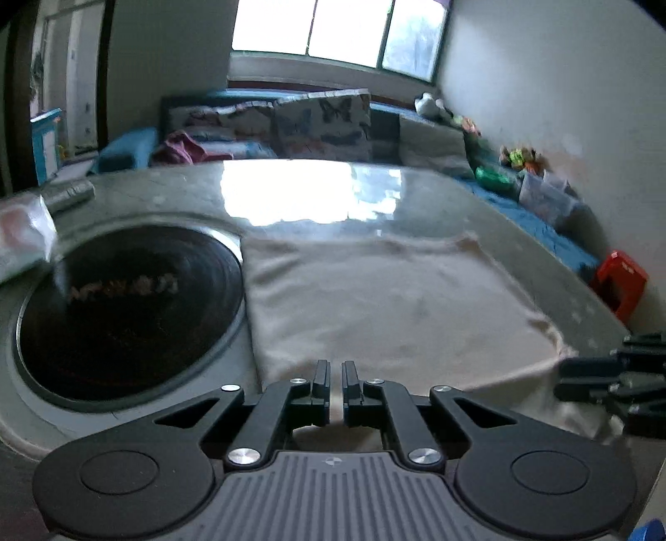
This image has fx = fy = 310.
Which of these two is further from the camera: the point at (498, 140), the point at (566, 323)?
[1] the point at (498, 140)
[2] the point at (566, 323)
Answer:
[1]
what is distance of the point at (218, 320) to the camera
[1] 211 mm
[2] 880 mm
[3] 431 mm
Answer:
[1]
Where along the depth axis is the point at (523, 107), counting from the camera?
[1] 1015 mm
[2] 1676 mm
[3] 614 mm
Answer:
[2]
